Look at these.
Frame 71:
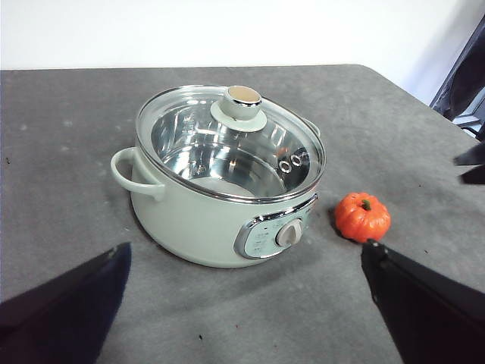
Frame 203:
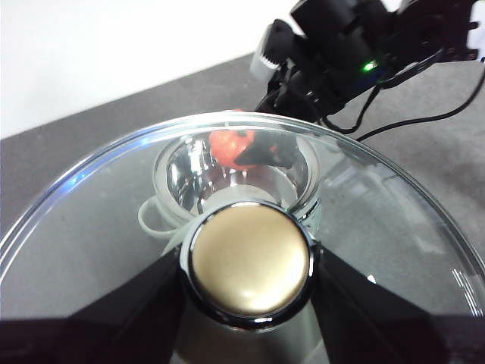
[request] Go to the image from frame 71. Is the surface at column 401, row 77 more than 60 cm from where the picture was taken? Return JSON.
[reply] {"estimate": true}
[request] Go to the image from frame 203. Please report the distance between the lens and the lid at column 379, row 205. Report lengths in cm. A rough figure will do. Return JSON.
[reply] {"estimate_cm": 19}
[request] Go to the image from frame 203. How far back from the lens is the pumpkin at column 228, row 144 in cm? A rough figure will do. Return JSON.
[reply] {"estimate_cm": 20}
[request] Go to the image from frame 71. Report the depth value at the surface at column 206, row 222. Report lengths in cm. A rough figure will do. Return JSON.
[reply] {"estimate_cm": 37}
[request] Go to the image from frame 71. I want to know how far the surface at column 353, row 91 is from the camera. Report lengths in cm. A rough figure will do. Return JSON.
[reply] {"estimate_cm": 100}
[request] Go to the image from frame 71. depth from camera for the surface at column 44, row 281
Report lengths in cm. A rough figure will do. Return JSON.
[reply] {"estimate_cm": 38}
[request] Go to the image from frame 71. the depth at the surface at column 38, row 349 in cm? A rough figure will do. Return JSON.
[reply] {"estimate_cm": 8}
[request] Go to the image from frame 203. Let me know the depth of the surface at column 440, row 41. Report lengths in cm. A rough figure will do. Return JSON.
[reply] {"estimate_cm": 30}
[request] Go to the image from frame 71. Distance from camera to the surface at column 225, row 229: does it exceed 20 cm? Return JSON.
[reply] {"estimate": true}
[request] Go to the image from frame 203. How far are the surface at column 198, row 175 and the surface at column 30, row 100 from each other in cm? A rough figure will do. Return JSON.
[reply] {"estimate_cm": 72}
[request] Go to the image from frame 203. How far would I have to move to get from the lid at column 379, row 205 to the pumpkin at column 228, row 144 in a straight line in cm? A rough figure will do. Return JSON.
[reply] {"estimate_cm": 9}
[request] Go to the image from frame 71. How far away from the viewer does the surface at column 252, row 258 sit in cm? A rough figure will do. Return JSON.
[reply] {"estimate_cm": 40}
